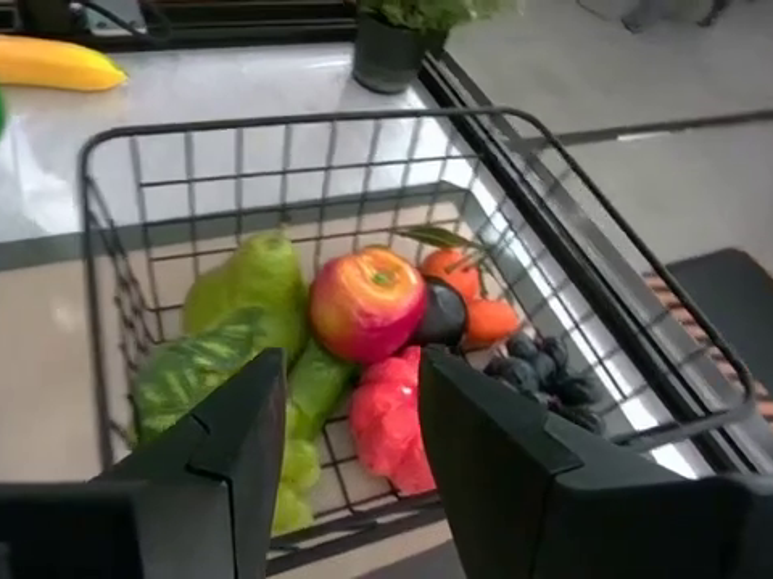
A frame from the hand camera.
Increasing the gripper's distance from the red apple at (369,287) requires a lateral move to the left.
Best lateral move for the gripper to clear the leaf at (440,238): left.
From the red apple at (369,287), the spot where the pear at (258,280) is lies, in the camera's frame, 6 cm to the left, 0 cm up and 0 cm forward.
